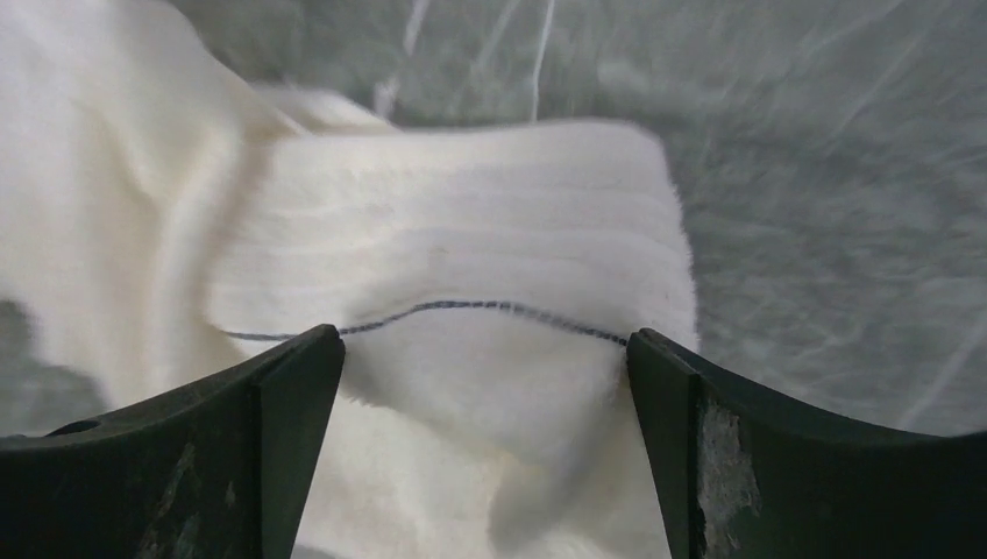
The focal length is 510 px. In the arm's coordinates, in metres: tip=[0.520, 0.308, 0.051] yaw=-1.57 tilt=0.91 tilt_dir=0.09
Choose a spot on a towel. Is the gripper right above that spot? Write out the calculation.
Towel: at (227, 214)
Where the gripper would land: (486, 338)
Gap right in the picture: about -0.087 m
Gap up in the picture: about 0.040 m
Picture right, in the arm's axes = (cos(yaw), sin(yaw)) = (cos(-1.57), sin(-1.57)) = (0.001, -1.000)
Picture up, in the arm's axes = (-sin(yaw), cos(yaw)) = (1.000, 0.001)
Move = gap right * picture right + gap up * picture up = -0.087 * (0.001, -1.000) + 0.040 * (1.000, 0.001) = (0.040, 0.087) m
Target = tip + move = (0.520, 0.308) + (0.040, 0.087) = (0.560, 0.395) m
Length of the move = sqrt(0.040^2 + 0.087^2) = 0.096 m
Lined up (within 0.02 m)? 0.096 >= 0.02, so no
